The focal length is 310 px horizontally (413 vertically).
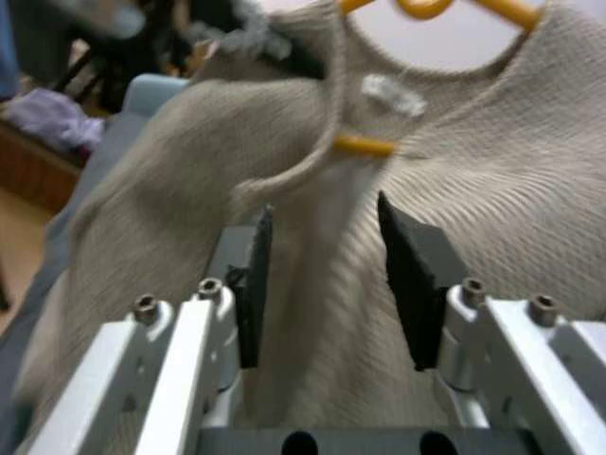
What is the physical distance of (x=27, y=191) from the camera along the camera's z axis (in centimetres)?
134.6

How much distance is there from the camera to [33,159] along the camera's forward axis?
4.197 feet

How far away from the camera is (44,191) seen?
134.7cm

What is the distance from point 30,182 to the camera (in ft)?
4.36

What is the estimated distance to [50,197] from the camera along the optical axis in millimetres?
1360

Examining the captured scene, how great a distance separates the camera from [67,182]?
1.33 m

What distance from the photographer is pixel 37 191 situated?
4.417 ft
